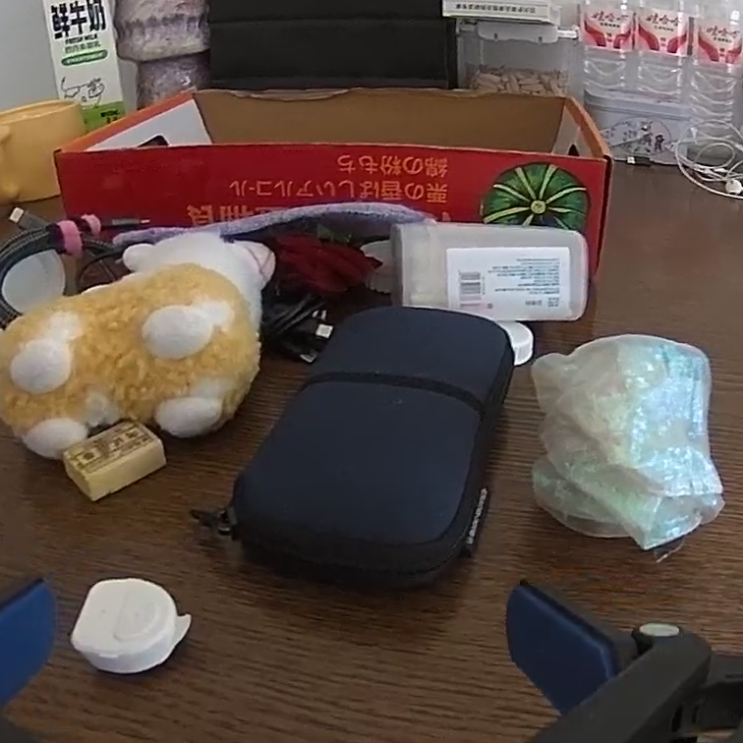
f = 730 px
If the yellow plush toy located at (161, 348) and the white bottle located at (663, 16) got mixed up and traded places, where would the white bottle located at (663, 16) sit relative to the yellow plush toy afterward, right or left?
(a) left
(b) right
(a) left
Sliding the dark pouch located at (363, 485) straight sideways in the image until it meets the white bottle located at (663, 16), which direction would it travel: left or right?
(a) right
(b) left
(a) right
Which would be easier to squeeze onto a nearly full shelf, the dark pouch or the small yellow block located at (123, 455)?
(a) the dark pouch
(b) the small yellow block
(b) the small yellow block
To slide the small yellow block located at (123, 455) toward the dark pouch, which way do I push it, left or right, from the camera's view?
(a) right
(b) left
(a) right
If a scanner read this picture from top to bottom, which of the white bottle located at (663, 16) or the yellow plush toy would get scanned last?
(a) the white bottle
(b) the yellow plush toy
(b) the yellow plush toy
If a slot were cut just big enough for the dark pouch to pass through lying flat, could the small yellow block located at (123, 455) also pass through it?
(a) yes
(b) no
(a) yes
